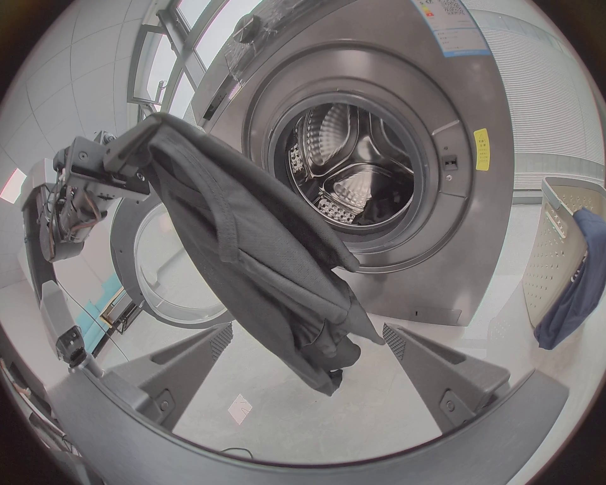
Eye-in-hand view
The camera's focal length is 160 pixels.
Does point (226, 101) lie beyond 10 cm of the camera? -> Yes.
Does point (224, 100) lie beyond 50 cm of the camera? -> No.
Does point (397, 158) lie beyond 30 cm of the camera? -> Yes.
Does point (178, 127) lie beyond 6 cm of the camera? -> Yes.
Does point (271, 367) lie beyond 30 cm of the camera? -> Yes.
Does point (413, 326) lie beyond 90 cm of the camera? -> No.
